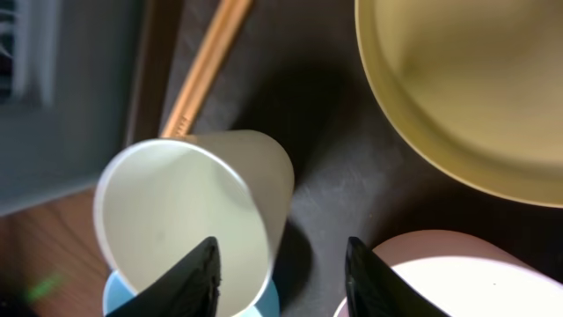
> distance camera the surface at (479, 65)
Roughly 5.5 in.
> Distance of the surface at (178, 212) from the lens?
Roughly 6.1 in.
> Depth to the surface at (520, 14), please.
Roughly 5.1 in.
> Estimate how far from the lens the surface at (522, 224) is.
Roughly 6.0 in.
> For this image, determine the depth of the surface at (530, 217).
Roughly 5.9 in.
